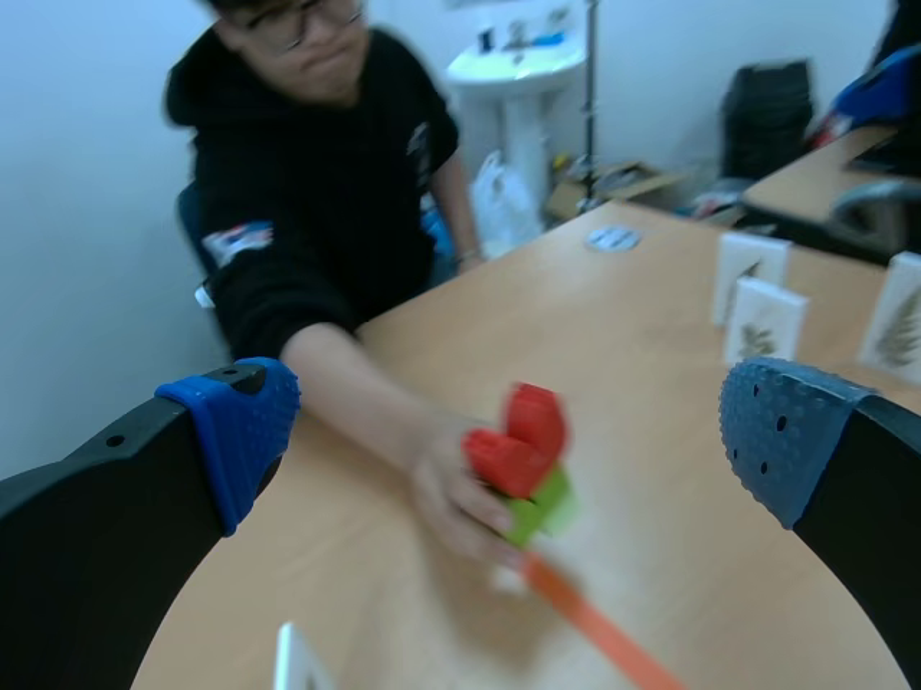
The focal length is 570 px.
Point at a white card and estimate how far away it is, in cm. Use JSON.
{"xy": [769, 315], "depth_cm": 50.9}
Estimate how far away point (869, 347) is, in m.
0.528
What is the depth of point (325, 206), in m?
0.705
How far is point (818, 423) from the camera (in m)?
0.086
